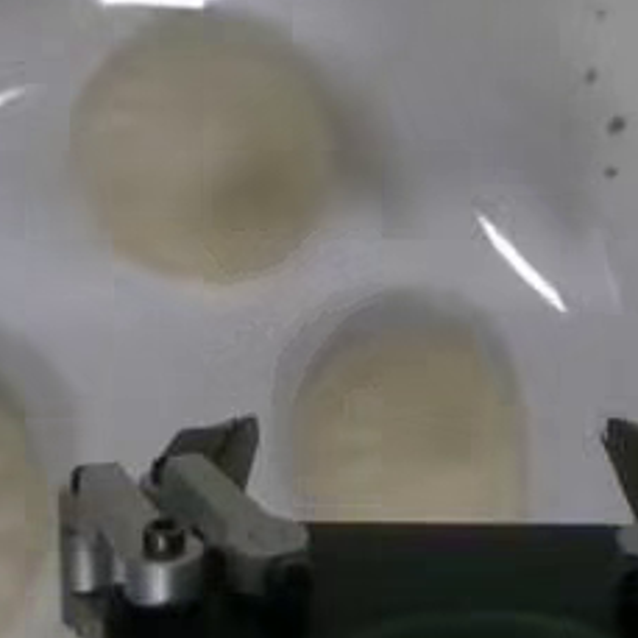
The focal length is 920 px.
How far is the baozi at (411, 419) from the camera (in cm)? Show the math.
Physical span ≈ 7.9 cm
Edges: (293, 419), (525, 419)
Span in pixels = 525 - 293 = 232 px
Distance from the camera = focal length * physical span / span in pixels = 920 * 7.9 / 232 = 31.3 cm
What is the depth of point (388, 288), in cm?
30.5
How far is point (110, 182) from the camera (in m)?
0.283
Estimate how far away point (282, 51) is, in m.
0.299
